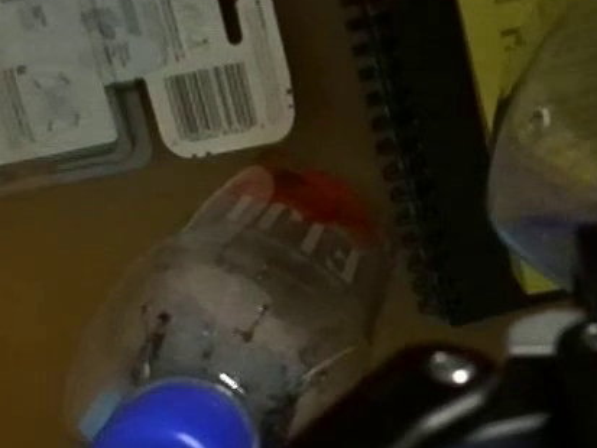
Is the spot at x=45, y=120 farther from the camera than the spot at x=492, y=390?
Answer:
Yep.
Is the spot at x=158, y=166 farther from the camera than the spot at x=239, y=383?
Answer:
Yep.
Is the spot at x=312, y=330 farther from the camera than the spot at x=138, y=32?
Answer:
Nope.
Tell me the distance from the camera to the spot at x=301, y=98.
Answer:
Around 0.365 metres.
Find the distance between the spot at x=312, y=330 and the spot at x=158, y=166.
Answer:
Around 0.138 metres.
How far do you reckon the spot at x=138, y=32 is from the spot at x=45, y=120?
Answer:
Around 0.042 metres.
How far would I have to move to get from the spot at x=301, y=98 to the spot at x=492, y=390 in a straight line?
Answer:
Around 0.253 metres.
